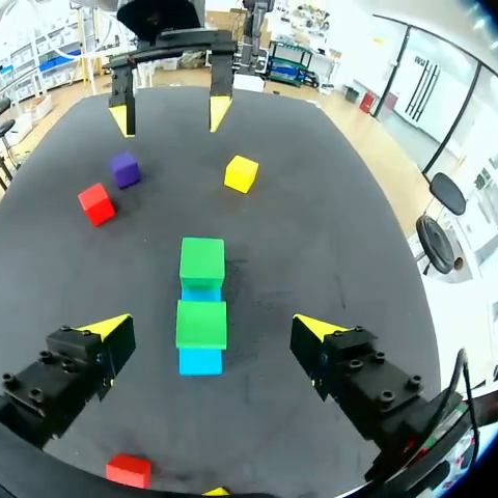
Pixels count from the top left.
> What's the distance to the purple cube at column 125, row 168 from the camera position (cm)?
approximately 23.4 cm
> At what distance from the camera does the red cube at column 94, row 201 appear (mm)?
approximately 201 mm
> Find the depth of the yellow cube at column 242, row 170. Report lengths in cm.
approximately 24.7 cm
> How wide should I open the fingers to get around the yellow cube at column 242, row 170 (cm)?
approximately 3.4 cm
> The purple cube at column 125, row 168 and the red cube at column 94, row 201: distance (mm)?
approximately 58 mm
